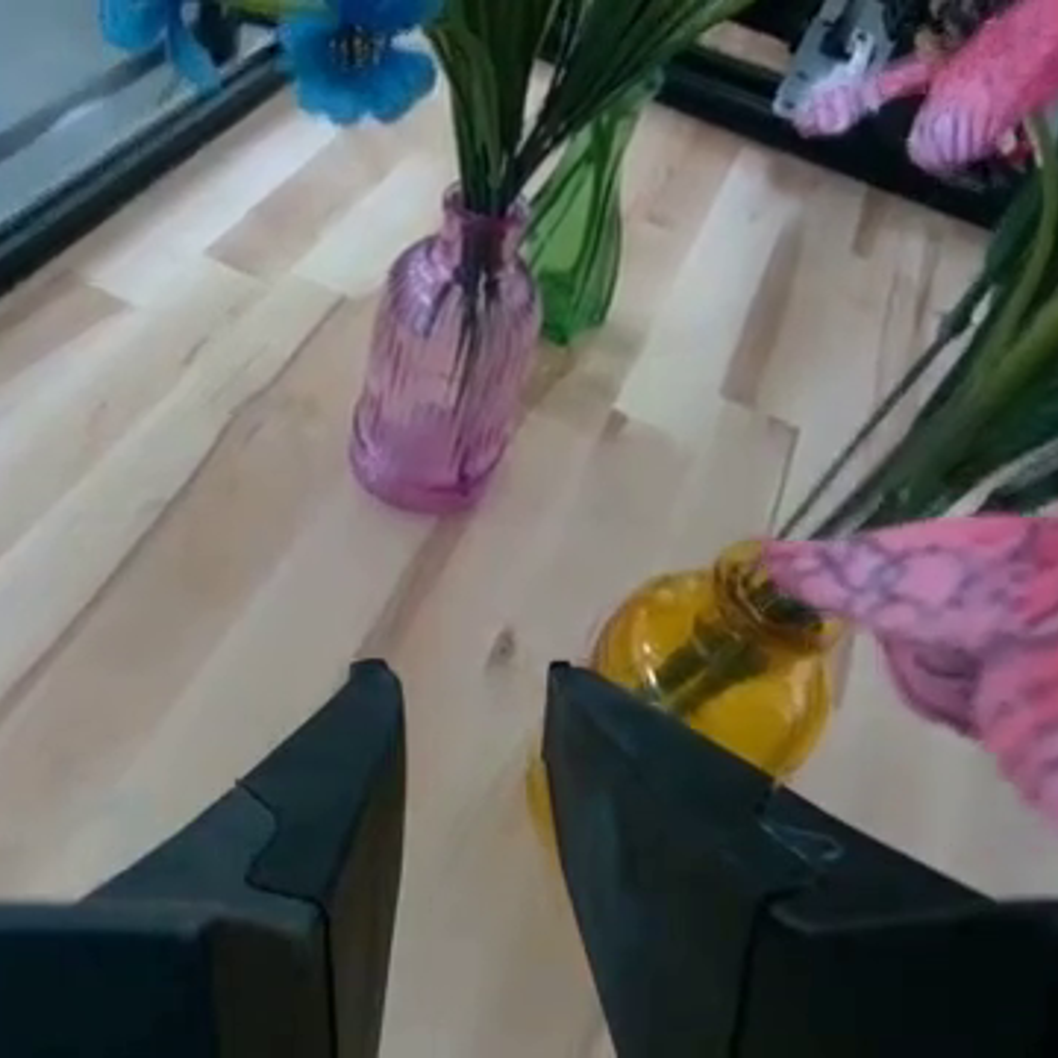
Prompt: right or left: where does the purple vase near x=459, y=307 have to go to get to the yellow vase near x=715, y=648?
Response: right

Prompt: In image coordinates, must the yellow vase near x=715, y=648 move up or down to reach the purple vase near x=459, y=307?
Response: up

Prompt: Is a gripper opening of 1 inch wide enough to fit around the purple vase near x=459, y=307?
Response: no

